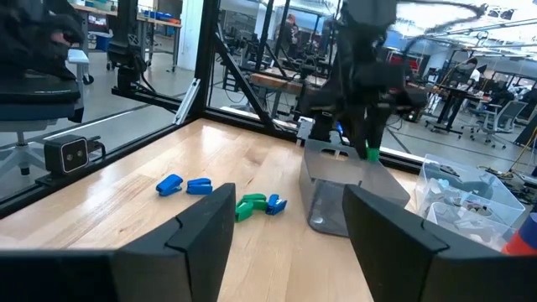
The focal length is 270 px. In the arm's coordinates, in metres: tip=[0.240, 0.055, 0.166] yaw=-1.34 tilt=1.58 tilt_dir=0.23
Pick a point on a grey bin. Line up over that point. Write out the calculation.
Grey bin: pixel (315, 185)
Spot straight below the gripper: below the image
Gap right in the image ≈ 0.076 m
Gap up in the image ≈ 0.244 m
Image right, in the arm's axes = (cos(yaw), sin(yaw)) = (cos(-1.34), sin(-1.34)) = (0.229, -0.973)
Image up, in the arm's axes = (-sin(yaw), cos(yaw)) = (0.973, 0.229)
Move = gap right × image right + gap up × image up = 0.076 × (0.229, -0.973) + 0.244 × (0.973, 0.229) = (0.255, -0.018) m
New position = tip + move = (0.240, 0.055) + (0.255, -0.018) = (0.495, 0.037) m
Length of the move = √(0.255² + (-0.018)²) = 0.256 m
Already lined up (within 0.02 m)? 0.256 ≥ 0.02, so no
